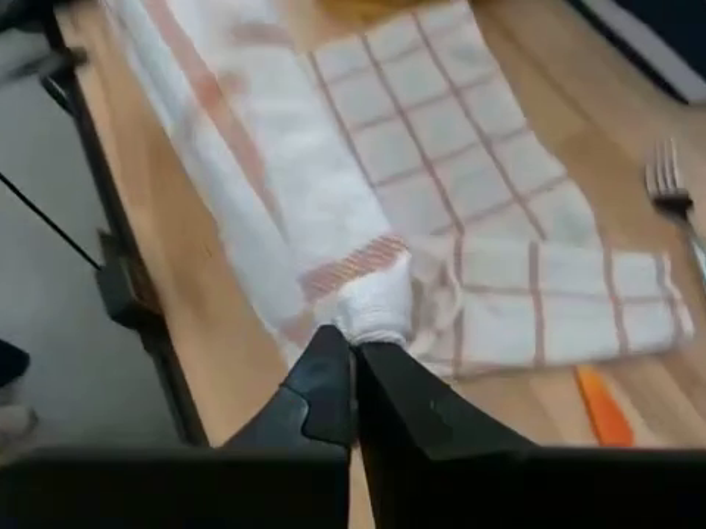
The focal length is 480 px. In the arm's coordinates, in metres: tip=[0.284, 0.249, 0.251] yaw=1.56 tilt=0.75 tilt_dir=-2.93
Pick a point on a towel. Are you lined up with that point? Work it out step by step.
Towel: pixel (397, 206)
Going straight down, the gripper lands at: (396, 413)
Error right in the picture ~ 0.012 m
Error up in the picture ~ 0.171 m
Picture right, in the arm's axes = (cos(yaw), sin(yaw)) = (cos(1.56), sin(1.56)) = (0.011, 1.000)
Picture up, in the arm's axes = (-sin(yaw), cos(yaw)) = (-1.000, 0.011)
Move = error right * picture right + error up * picture up = 0.012 * (0.011, 1.000) + 0.171 * (-1.000, 0.011) = (-0.171, 0.014) m
New position = tip + move = (0.284, 0.249) + (-0.171, 0.014) = (0.113, 0.263) m
Length of the move = sqrt((-0.171)**2 + 0.014**2) = 0.172 m
Lined up (within 0.02 m)? 0.172 >= 0.02, so no
